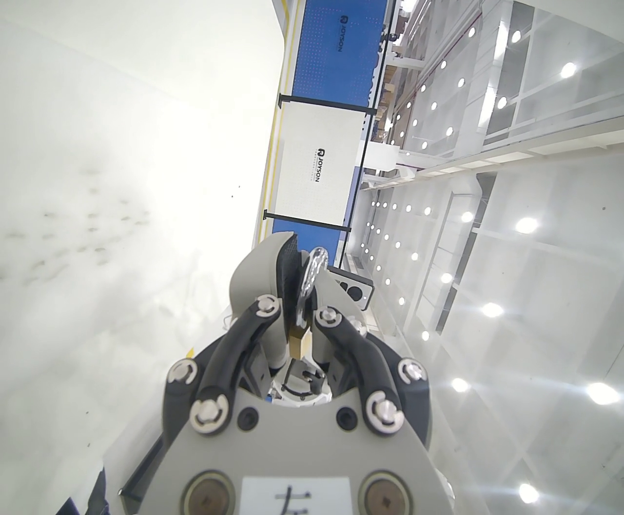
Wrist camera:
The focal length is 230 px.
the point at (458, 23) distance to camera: 161 in
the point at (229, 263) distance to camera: 19 in
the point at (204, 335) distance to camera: 18 in
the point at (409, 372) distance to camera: 3 in
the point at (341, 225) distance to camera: 119 in
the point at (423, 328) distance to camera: 205 in
